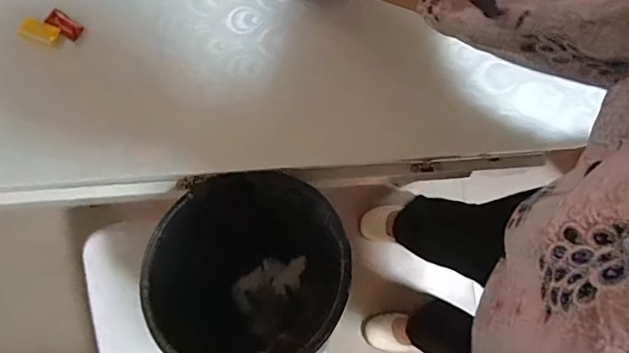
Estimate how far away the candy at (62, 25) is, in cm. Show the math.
Endpoints: (48, 14), (81, 37)
Physical size ≈ 5.5 cm
Size in pixels = √((81 - 48)² + (37 - 14)²) = 40 px
Focal length ≈ 460 px
Depth = focal length · physical size / size in pixels = 460 · 5.5 / 40 = 63.2 cm
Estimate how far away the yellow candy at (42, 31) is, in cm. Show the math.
Endpoints: (19, 25), (62, 39)
Physical size ≈ 6.0 cm
Size in pixels = √((62 - 19)² + (39 - 25)²) = 45 px
Depth = focal length · physical size / size in pixels = 460 · 6.0 / 45 = 61.3 cm
